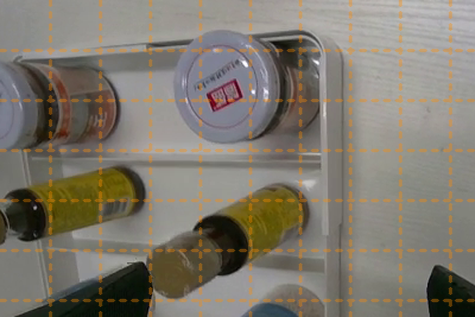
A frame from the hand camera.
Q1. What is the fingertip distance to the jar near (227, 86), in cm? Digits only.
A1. 14.5

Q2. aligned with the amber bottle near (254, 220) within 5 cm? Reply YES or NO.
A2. NO

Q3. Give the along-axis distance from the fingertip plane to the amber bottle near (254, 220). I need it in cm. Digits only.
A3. 9.9

